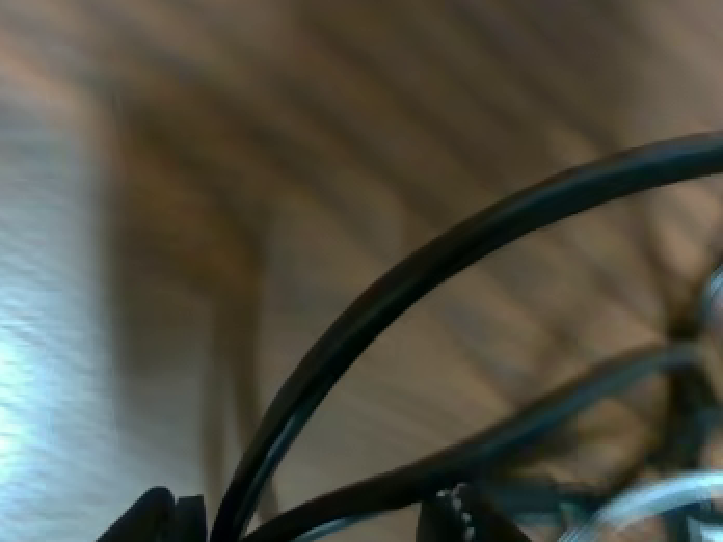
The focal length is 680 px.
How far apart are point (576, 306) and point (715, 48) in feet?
0.197

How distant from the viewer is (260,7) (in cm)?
11.9

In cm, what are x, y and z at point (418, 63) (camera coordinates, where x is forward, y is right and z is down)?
(12.8, 1.0, -3.9)

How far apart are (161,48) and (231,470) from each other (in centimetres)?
8.1

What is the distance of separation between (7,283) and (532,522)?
12.2 cm

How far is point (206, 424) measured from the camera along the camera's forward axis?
5.15 inches

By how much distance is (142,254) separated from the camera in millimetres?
121

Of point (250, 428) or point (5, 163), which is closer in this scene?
point (5, 163)

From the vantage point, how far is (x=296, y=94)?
12.3 centimetres

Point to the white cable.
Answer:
(690, 489)

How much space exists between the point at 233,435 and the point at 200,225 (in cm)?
4.2

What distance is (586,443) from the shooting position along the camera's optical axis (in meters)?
0.155

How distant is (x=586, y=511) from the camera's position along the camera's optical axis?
158 millimetres

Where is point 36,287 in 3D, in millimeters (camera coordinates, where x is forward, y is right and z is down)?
(117, -59, 3)

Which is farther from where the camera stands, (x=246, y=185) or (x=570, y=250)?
(x=570, y=250)

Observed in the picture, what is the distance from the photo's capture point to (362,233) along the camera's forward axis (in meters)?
0.132

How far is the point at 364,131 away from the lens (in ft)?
0.420
